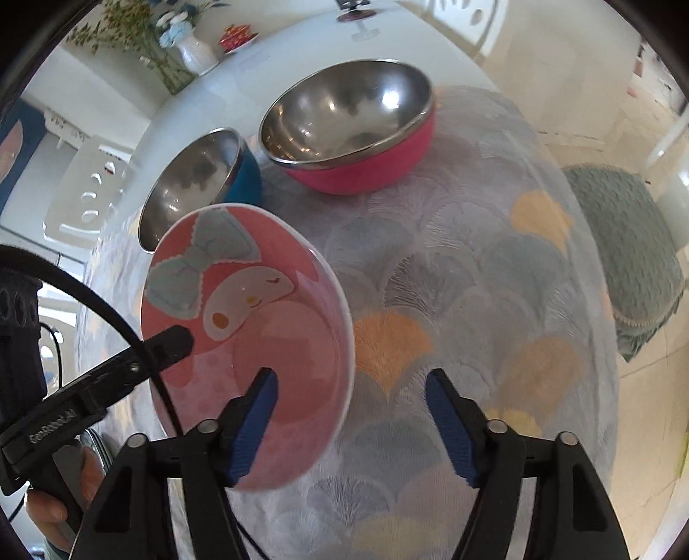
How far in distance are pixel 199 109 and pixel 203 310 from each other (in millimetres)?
482

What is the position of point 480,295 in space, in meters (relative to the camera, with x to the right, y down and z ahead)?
(0.082, -0.006, 0.148)

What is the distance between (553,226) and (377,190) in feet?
0.438

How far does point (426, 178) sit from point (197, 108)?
0.512m

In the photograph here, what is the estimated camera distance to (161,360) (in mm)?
109

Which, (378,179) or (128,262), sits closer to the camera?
(378,179)

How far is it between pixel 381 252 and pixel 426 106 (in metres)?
0.102

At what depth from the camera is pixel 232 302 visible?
17.6cm

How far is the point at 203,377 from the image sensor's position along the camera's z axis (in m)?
0.159

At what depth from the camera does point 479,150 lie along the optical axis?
0.165 metres

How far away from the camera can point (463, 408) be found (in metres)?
0.082

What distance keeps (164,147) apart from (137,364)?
50.1 centimetres

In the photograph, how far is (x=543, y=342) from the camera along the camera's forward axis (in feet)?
0.424

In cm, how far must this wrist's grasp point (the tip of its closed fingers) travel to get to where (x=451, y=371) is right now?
6.2

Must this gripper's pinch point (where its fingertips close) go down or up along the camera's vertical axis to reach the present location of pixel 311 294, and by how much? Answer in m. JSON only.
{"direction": "up", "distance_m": 0.043}

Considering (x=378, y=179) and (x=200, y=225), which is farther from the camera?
(x=378, y=179)

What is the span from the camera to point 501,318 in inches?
5.54

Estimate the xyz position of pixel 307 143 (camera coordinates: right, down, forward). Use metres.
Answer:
(-0.031, -0.130, 0.183)

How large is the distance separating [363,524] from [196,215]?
0.223 meters

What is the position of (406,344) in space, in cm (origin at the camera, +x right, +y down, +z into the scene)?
(3.6, 2.3, 15.5)

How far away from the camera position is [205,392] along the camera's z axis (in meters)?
0.154

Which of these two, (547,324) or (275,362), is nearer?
(547,324)

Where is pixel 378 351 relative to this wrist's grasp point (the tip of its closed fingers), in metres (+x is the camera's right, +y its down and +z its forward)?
(0.018, -0.009, 0.030)

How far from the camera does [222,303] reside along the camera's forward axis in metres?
0.172

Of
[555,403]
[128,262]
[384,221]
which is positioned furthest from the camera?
[128,262]

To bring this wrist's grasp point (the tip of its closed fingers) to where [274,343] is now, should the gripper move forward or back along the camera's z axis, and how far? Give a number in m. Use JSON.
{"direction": "forward", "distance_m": 0.047}

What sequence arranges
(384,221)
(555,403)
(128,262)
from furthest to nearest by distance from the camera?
1. (128,262)
2. (384,221)
3. (555,403)
